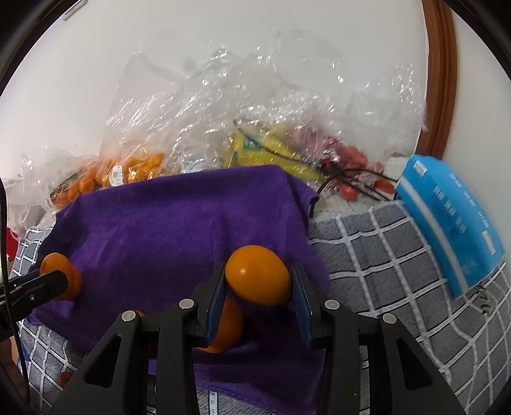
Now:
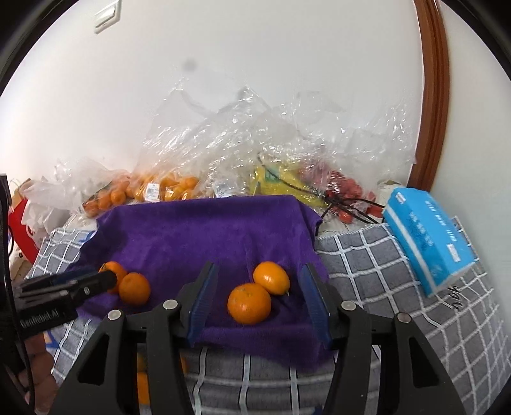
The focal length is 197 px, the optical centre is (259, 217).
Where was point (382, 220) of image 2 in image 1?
[395, 197]
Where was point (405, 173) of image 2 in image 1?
[412, 145]
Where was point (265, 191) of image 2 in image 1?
[243, 162]
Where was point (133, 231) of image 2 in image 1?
[95, 223]
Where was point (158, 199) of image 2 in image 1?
[122, 183]
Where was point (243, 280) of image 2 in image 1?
hidden
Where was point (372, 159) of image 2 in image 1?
[377, 123]
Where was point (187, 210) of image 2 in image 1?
[150, 192]
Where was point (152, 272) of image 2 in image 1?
[106, 270]
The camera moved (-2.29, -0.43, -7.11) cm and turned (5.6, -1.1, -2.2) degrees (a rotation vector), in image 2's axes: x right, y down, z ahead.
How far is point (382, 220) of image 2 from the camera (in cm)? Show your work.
Same point in image 1: (395, 197)
Lens distortion: too large to triangulate
Depth ≈ 28.3 cm
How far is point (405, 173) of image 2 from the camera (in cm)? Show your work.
Same point in image 1: (412, 145)
Lens distortion: too large to triangulate
Depth ≈ 42.7 cm
